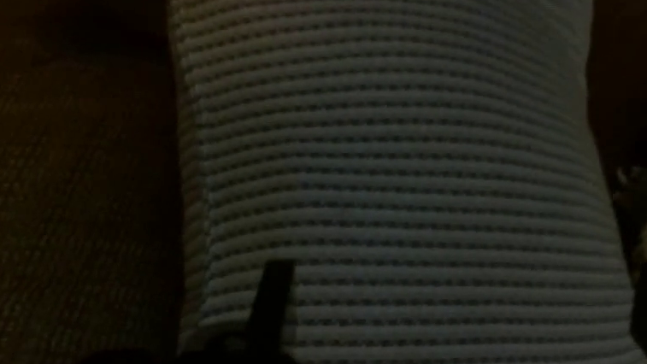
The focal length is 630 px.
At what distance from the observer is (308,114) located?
25.2cm

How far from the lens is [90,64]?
32.2 cm

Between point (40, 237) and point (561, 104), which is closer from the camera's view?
point (40, 237)

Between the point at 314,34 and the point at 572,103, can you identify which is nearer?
the point at 314,34

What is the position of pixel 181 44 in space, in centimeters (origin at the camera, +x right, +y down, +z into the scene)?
(-6.1, -5.9, 27.7)

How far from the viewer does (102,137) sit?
29.1 cm

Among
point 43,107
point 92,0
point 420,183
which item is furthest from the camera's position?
point 92,0

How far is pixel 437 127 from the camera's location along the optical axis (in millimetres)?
258

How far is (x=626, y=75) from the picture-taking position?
604mm

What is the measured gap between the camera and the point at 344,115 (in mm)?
251

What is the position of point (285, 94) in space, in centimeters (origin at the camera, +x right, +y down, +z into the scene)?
(-1.5, -3.5, 25.7)

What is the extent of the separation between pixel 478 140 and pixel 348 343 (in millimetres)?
104

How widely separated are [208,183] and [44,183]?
2.88 inches

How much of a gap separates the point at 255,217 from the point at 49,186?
0.308 feet

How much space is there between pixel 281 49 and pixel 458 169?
0.088 meters

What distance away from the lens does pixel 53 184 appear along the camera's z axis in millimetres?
267

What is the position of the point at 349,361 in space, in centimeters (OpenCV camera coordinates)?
(0.9, 6.2, 21.5)

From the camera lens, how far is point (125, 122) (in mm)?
301

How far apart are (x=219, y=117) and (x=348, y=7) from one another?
2.87 inches

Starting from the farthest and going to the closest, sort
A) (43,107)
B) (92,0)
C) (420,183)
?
1. (92,0)
2. (43,107)
3. (420,183)

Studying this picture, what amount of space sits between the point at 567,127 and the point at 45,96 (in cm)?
24.9

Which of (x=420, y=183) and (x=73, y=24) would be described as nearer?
(x=420, y=183)

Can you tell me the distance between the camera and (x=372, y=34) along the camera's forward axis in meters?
0.270
